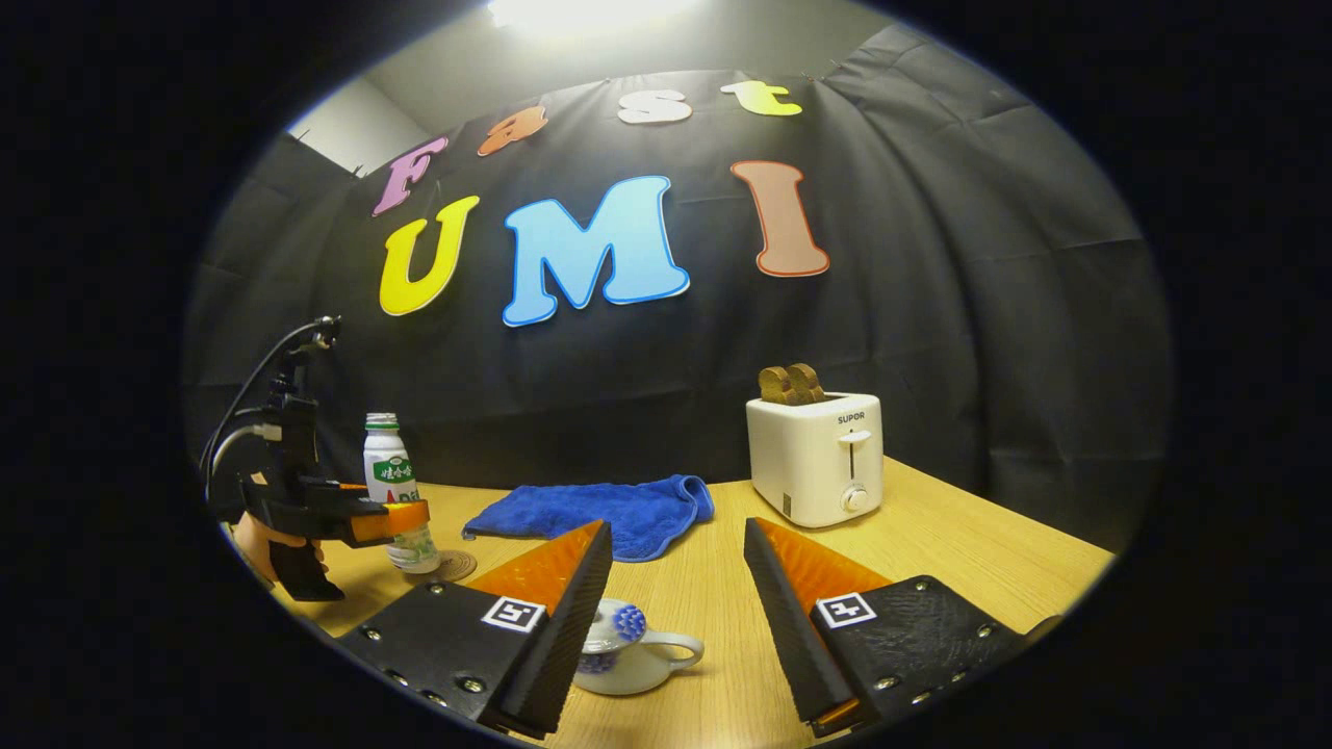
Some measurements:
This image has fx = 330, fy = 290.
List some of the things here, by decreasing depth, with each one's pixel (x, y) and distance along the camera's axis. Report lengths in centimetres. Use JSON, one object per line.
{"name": "colorful letter cutout", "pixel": [789, 250], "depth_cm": 59.5}
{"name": "colorful letter cutout", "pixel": [628, 225], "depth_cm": 58.0}
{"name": "colorful letter cutout", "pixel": [400, 295], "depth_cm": 57.9}
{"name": "blue cloth", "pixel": [643, 519], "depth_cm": 40.9}
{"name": "white toaster", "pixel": [818, 464], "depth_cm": 32.4}
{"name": "round coaster", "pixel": [455, 565], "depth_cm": 29.2}

